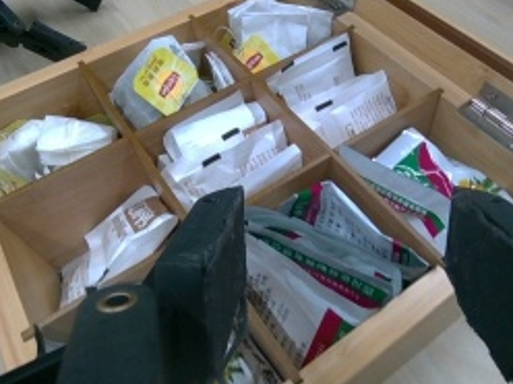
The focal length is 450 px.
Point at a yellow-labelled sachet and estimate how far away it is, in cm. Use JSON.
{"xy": [166, 79], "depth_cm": 23.3}
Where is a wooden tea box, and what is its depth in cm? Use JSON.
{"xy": [499, 114], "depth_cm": 21.7}
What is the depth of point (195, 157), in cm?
22.1
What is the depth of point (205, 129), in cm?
23.2
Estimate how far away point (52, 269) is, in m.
0.236
